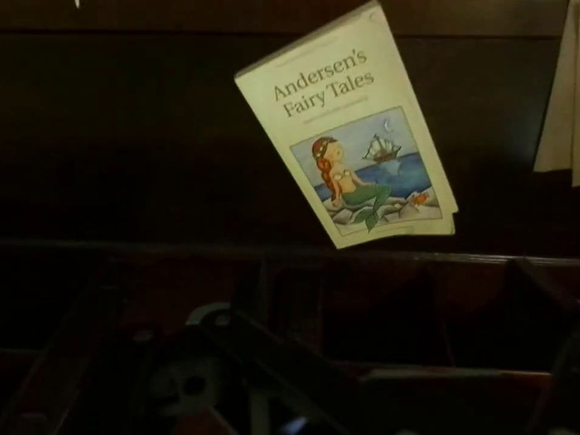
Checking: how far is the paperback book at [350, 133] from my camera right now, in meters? 0.378 m.
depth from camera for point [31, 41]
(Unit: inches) 15.0 in.
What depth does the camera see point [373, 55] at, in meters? 0.342 m.
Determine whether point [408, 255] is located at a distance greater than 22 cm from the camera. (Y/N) Y.
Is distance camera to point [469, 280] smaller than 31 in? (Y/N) Y.
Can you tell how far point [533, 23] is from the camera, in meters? 0.336 m.
